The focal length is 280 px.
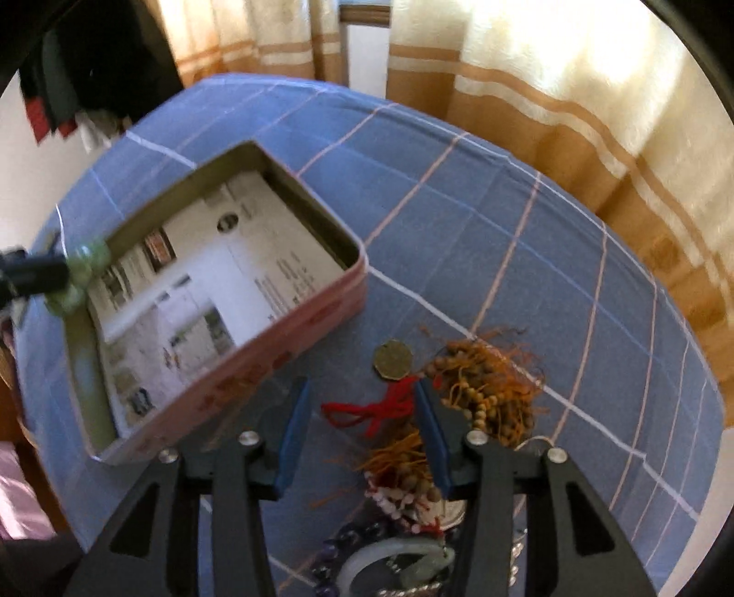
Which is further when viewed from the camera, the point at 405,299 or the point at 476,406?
the point at 405,299

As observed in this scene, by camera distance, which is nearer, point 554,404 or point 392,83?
point 554,404

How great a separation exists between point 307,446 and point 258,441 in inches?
2.90

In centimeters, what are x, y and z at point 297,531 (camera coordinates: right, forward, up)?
(-3.4, 12.0, -12.2)

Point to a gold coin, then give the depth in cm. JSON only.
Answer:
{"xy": [392, 361], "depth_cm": 15.7}

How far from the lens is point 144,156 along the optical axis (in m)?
0.249

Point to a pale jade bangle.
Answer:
[367,558]

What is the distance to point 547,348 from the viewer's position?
157 millimetres

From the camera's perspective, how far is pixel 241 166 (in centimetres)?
19.1

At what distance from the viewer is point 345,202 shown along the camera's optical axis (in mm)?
200

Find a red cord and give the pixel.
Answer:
(367, 411)

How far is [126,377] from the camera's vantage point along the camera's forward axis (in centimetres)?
14.8

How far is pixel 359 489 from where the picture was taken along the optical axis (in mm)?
131

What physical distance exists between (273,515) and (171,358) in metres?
0.118

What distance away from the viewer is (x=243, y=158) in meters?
0.184

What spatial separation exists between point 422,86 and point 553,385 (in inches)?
25.27

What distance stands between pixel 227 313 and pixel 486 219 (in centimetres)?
19.9

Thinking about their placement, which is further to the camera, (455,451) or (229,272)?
(229,272)

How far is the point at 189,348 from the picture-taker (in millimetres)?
158

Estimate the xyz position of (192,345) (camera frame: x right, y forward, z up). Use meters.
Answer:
(-0.108, 0.159, -0.021)
